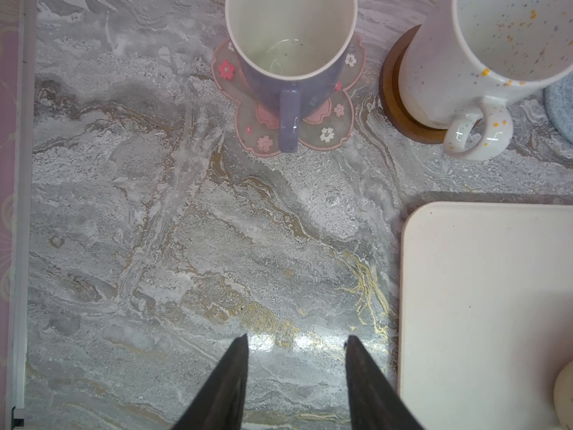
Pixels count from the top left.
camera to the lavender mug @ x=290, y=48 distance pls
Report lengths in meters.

Around 0.241 meters.

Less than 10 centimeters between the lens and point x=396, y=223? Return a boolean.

False

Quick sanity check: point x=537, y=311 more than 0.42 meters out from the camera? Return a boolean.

False

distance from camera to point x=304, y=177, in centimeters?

Around 24.5 centimeters.

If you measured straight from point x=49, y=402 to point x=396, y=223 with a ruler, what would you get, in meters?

The distance is about 0.388 meters.

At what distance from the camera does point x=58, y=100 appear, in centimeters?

The depth is 25.5 centimeters.

